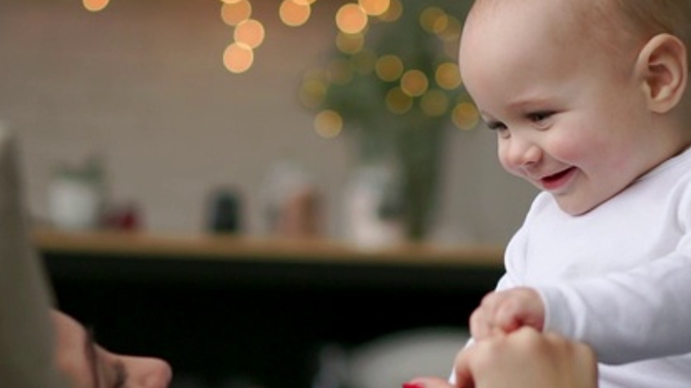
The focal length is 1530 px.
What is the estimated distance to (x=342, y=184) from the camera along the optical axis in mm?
5480

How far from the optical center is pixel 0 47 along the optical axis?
520 centimetres

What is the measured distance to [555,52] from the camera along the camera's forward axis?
938 mm

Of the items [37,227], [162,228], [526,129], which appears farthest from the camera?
[162,228]

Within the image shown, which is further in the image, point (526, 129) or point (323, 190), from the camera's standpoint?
point (323, 190)

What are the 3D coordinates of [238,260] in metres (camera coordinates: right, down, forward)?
(-0.30, 0.19, 4.27)

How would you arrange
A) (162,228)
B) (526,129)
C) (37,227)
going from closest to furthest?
(526,129) < (37,227) < (162,228)

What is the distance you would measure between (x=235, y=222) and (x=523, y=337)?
3779 mm

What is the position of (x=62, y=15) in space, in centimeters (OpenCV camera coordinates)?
(-96, -61, 525)

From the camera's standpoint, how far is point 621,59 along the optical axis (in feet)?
3.13

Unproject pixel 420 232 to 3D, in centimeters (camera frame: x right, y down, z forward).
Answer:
(22, 11, 452)

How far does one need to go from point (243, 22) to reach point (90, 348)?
4.57 metres

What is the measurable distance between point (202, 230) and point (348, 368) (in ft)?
3.12

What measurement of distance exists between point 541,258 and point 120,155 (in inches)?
171

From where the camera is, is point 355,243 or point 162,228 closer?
point 355,243

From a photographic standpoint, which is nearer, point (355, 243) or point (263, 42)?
point (355, 243)

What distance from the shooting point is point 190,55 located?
17.6ft

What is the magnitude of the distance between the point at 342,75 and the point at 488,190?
40.1 inches

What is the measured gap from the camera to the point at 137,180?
208 inches

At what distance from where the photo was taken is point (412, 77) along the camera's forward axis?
4.64 meters

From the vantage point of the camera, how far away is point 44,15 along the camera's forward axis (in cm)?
524

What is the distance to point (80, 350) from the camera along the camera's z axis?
910 millimetres

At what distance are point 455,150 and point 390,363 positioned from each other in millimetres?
1460
